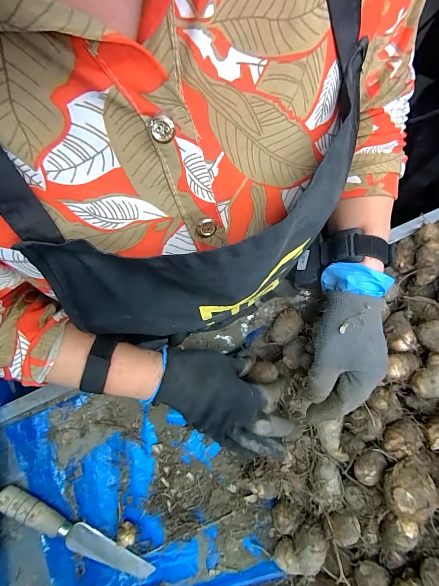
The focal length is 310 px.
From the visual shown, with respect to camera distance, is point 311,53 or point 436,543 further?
point 436,543

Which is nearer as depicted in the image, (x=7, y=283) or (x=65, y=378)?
(x=7, y=283)

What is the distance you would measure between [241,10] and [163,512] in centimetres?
48.4

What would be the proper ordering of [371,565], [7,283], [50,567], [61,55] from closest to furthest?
[61,55]
[7,283]
[371,565]
[50,567]

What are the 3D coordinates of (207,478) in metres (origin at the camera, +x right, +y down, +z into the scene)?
(-0.016, 0.241, 0.406)

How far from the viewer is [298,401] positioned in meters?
0.381

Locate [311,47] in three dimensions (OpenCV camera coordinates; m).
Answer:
(0.045, -0.120, 0.152)

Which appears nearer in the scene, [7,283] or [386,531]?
[7,283]

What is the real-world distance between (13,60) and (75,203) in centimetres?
6.0

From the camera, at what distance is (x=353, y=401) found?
0.981ft

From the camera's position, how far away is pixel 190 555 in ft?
1.282

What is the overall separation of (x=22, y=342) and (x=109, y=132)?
21.4cm

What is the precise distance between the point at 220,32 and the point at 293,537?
458 mm

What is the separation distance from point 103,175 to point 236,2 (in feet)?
0.312

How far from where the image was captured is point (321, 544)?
342mm

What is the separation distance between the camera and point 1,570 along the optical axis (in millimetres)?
383

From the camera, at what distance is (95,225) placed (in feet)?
0.570

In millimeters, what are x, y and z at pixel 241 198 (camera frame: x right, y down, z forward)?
(13, -58, 191)

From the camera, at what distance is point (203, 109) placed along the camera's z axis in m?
0.151

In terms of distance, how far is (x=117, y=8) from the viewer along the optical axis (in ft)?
0.399

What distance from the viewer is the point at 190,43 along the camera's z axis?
0.133m

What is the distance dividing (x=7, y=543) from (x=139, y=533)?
0.168m

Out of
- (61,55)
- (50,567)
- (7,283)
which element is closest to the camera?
(61,55)
